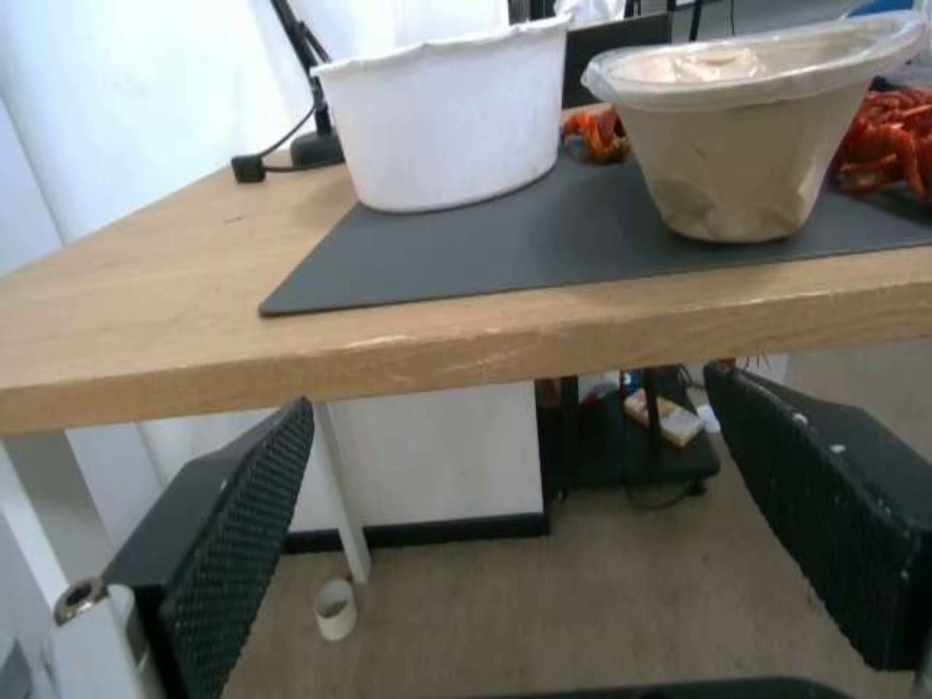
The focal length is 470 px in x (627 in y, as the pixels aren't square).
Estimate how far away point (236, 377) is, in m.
0.231
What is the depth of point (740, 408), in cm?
10.1
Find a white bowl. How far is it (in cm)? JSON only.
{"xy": [448, 122], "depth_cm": 33.2}
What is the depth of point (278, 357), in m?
0.226
